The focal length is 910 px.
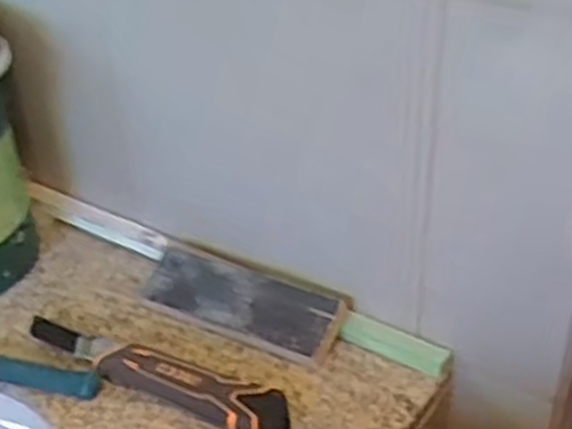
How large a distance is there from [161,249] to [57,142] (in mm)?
164

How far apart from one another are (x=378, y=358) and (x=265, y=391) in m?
0.100

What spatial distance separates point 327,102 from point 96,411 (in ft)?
0.997

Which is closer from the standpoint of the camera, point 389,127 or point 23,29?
point 389,127

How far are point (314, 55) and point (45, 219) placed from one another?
364 millimetres

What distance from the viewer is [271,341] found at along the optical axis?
731 millimetres

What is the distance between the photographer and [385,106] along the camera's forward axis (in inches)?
28.13

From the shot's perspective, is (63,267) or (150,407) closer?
(150,407)

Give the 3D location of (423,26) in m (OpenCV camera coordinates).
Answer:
(0.088, -0.120, 0.604)

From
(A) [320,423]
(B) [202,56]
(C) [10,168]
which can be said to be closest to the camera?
(A) [320,423]

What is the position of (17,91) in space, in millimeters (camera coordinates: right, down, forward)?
(-260, -118, 893)

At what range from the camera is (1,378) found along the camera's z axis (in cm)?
72.2

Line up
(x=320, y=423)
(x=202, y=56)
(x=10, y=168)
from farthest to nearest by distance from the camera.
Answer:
(x=10, y=168) > (x=202, y=56) > (x=320, y=423)

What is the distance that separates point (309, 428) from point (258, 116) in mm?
274

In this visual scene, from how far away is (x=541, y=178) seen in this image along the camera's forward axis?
0.767 metres

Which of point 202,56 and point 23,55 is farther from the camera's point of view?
point 23,55

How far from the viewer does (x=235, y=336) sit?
29.30 inches

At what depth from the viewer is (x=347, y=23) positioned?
640mm

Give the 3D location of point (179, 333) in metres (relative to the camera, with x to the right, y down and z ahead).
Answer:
(-0.090, 0.101, 0.761)

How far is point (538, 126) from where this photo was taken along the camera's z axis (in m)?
0.698

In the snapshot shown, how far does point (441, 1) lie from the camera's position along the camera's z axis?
570mm

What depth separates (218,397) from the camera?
67.6 centimetres

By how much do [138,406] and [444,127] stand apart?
323 mm
